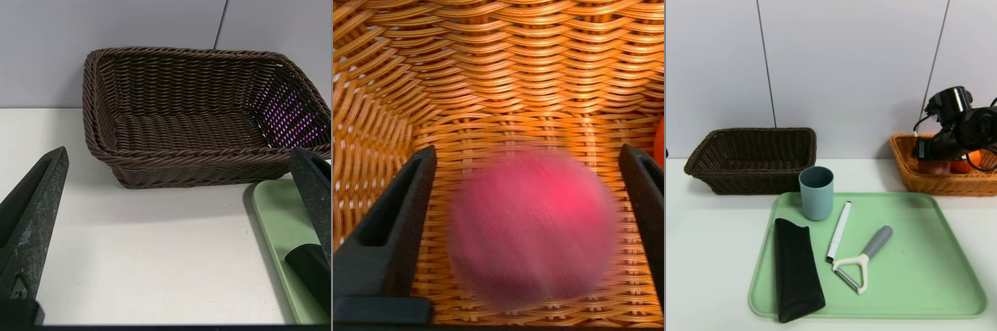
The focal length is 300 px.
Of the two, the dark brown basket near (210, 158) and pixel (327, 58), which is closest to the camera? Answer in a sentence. Looking at the dark brown basket near (210, 158) and pixel (327, 58), what sits nearer the lens is the dark brown basket near (210, 158).
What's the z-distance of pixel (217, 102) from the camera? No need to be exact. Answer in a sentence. Relative to the camera, pixel (217, 102) sits at a depth of 48 cm.
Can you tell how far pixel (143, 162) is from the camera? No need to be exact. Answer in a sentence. From where the picture was taken, pixel (143, 162) is about 29 cm away.
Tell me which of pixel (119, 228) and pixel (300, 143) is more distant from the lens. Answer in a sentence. Looking at pixel (119, 228) and pixel (300, 143), the one further back is pixel (300, 143).
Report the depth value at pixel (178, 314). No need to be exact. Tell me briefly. Looking through the camera, pixel (178, 314) is about 29 cm away.
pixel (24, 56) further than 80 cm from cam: No
